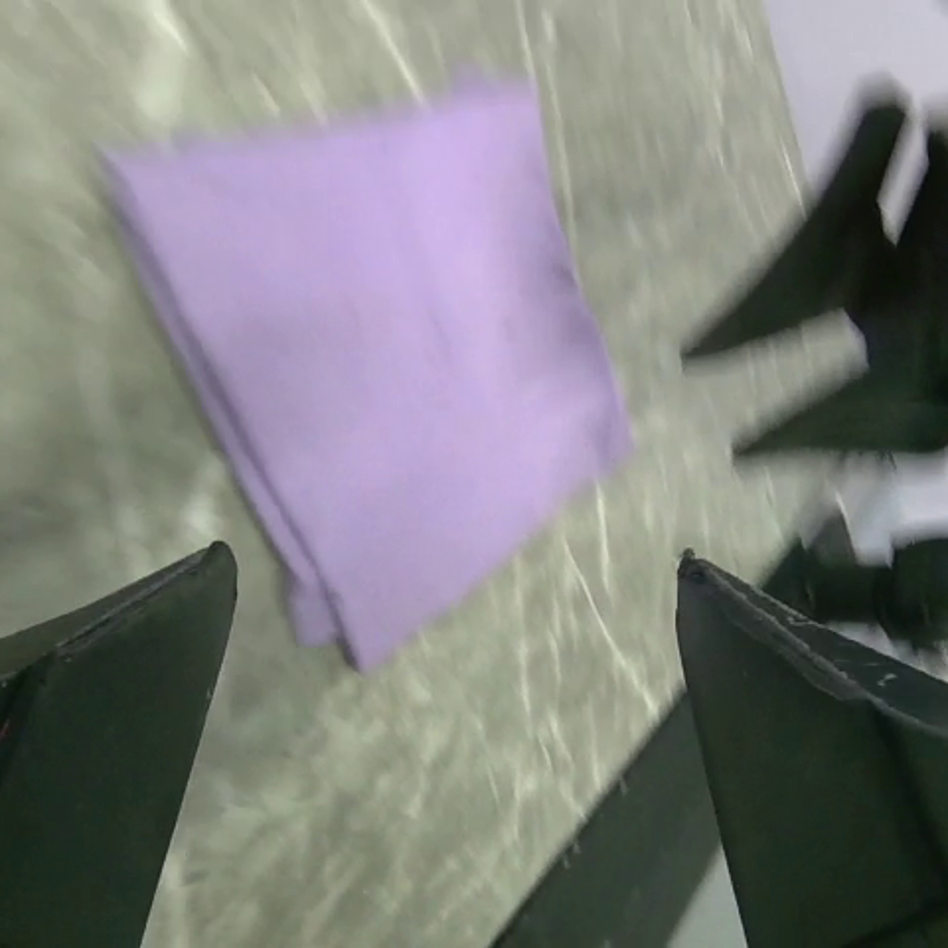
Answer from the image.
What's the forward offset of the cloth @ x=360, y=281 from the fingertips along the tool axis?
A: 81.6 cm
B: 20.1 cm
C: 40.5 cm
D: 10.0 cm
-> B
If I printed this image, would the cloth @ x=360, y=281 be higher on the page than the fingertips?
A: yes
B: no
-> A
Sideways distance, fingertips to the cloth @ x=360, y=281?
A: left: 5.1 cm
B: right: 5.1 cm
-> A
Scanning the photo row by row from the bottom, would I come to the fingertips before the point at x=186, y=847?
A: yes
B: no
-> B
